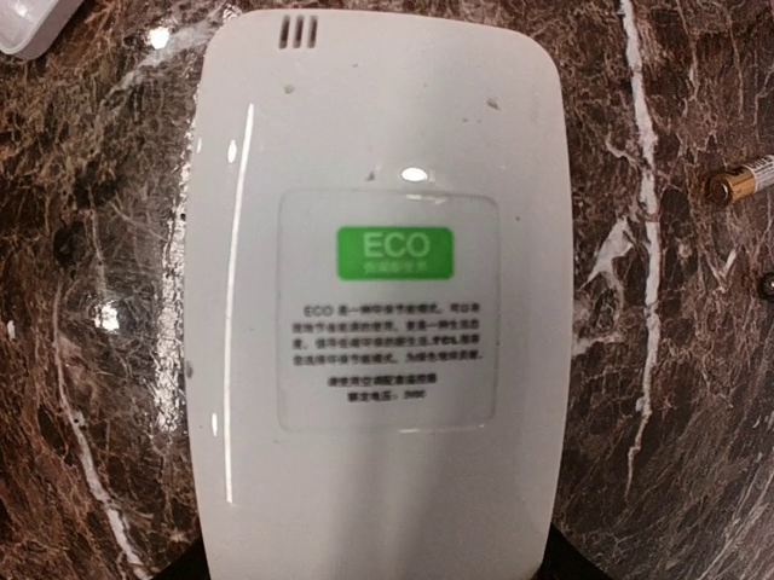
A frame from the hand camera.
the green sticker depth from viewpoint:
5.5 cm
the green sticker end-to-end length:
1.6 cm
